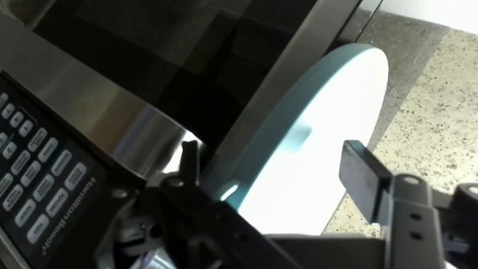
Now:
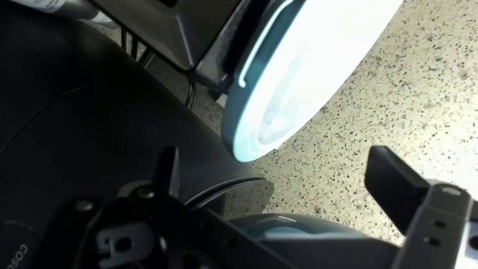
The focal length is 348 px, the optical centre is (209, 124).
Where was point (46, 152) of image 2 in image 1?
out of view
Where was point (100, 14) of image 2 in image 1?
hidden
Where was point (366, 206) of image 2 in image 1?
out of view
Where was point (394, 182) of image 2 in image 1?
on the gripper
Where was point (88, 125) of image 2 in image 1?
out of view
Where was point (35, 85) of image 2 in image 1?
out of view
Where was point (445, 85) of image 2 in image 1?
out of view
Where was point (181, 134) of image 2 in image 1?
out of view
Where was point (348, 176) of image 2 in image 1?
out of view
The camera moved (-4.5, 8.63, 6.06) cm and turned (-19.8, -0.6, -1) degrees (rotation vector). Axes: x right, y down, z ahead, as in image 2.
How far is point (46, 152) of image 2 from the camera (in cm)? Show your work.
In image 1: out of view, so can't triangulate
Estimated depth ≈ 25.3 cm
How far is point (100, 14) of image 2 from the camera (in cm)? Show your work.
In image 1: hidden, so can't triangulate
Estimated depth ≈ 38.5 cm
